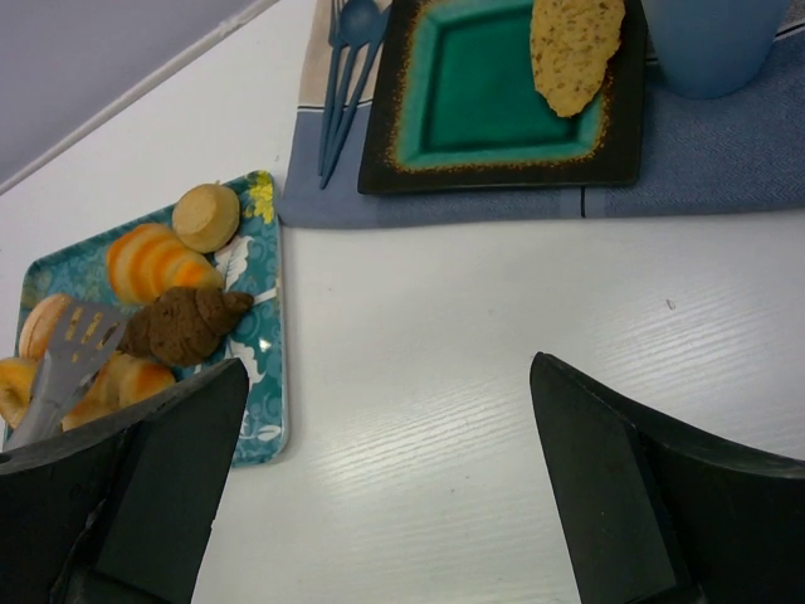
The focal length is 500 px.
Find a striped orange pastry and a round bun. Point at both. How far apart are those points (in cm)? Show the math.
Striped orange pastry: pixel (151, 258), depth ≈ 45.4 cm
Round bun: pixel (208, 214), depth ≈ 44.4 cm
Difference in the image plane ≈ 6.8 cm
Depth difference = 45.4 − 44.4 = 1.0 cm
Distance = √(difference in the image plane² + depth difference²) = √(6.8² + 1.0²) = 6.9 cm
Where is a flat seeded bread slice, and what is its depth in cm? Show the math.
Pixel: (572, 50)
Edges: (531, 59), (610, 59)
Apparent size = 610 − 531 = 79 px
Actual size ≈ 5.3 cm
Distance = focal length × actual size / apparent size = 500 × 5.3 / 79 = 33.5 cm
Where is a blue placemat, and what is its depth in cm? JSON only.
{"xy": [705, 164], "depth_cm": 30.4}
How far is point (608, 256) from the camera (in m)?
0.330
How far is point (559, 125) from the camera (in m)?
0.352
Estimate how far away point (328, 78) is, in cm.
46.1
